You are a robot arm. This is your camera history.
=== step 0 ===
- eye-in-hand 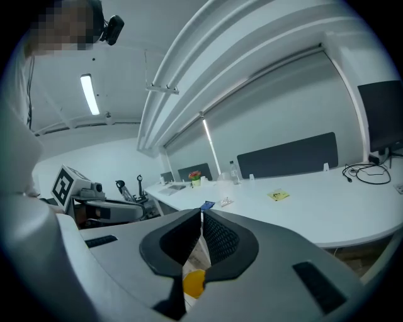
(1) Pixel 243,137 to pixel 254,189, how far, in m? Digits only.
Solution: 0.67
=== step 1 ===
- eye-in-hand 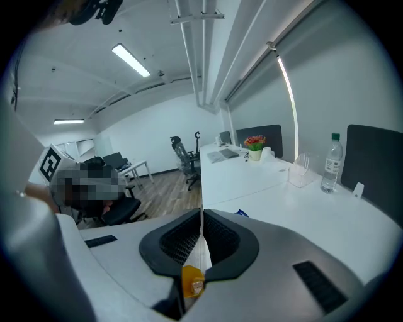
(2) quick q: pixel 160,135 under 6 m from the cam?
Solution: yes
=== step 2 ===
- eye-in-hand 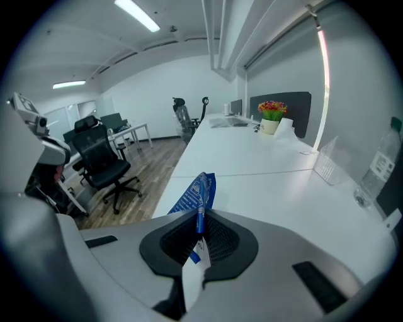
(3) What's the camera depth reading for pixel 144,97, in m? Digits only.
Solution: 2.50
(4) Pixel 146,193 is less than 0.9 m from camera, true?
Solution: no
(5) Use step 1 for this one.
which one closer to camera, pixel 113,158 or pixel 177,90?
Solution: pixel 113,158
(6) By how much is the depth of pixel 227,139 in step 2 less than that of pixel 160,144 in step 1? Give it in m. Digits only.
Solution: 2.74
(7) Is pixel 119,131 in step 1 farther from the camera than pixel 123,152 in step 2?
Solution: yes
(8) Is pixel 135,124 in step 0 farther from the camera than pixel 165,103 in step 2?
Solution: yes
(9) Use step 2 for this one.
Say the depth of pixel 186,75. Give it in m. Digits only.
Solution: 2.17
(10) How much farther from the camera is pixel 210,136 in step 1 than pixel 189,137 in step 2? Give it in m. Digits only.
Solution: 1.41
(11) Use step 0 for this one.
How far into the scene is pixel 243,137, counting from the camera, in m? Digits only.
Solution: 1.06
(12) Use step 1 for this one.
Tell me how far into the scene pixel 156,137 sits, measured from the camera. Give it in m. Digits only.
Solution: 3.10
